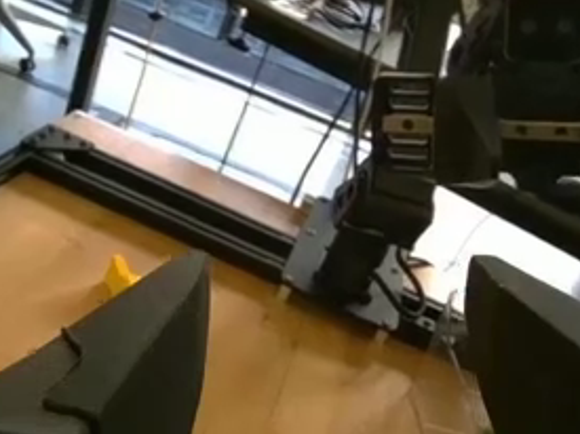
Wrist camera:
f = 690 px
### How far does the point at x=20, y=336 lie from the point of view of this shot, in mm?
around 540 mm

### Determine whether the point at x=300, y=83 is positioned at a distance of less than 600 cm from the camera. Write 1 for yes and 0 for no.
1

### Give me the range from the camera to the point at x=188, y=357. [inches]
around 3.5 in

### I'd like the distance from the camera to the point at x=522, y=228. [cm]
around 100.1 cm

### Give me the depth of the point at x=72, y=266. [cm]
around 63.0 cm

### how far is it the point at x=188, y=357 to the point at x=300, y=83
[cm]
around 331.0 cm

